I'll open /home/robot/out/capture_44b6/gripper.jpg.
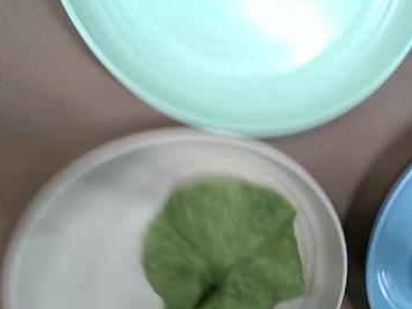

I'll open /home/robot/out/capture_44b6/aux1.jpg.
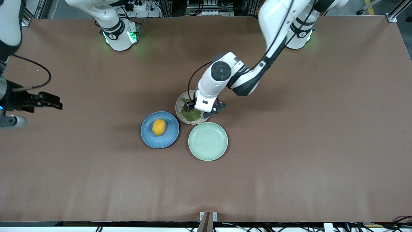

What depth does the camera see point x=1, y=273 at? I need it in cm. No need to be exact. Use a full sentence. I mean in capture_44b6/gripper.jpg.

Seen from the camera, point x=1, y=273 lies at a depth of 27 cm.

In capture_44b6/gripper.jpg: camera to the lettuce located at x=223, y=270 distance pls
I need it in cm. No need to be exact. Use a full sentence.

The lettuce located at x=223, y=270 sits 27 cm from the camera.

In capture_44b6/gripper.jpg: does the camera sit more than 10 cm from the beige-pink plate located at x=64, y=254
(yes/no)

Yes.

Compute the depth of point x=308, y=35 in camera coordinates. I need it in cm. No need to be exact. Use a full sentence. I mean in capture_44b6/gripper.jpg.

The depth at point x=308, y=35 is 25 cm.

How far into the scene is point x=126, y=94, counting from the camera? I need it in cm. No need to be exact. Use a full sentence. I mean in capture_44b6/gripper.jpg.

The z-distance from the camera to point x=126, y=94 is 25 cm.

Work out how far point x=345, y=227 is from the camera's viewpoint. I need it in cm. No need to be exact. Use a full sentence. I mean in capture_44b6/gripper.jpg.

Looking through the camera, point x=345, y=227 is about 29 cm away.

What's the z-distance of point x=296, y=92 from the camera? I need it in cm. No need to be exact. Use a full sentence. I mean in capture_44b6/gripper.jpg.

Along the camera's viewing axis, point x=296, y=92 is 25 cm out.

